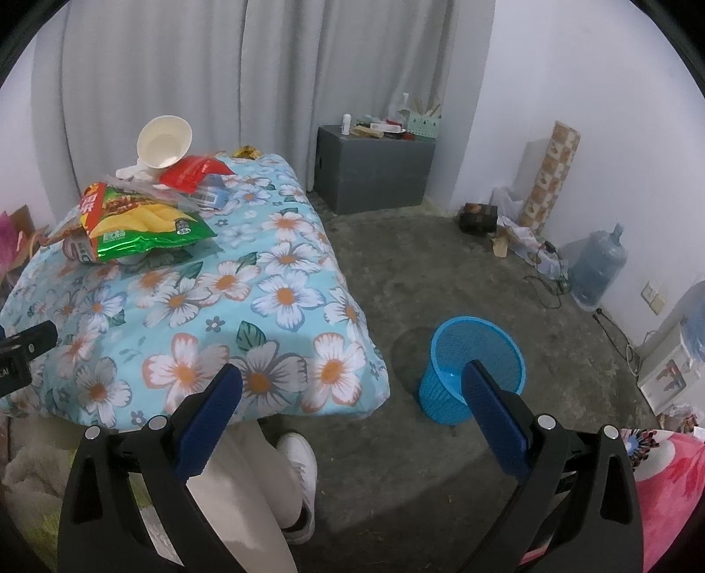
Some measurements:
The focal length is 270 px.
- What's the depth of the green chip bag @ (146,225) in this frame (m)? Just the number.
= 0.211
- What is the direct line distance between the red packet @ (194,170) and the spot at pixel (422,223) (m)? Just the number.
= 1.252
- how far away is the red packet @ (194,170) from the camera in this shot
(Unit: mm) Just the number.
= 294
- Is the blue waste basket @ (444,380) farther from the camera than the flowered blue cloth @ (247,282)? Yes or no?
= Yes.
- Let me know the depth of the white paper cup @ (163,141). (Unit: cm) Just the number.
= 25.8
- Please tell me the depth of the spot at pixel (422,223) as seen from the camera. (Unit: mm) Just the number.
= 1377
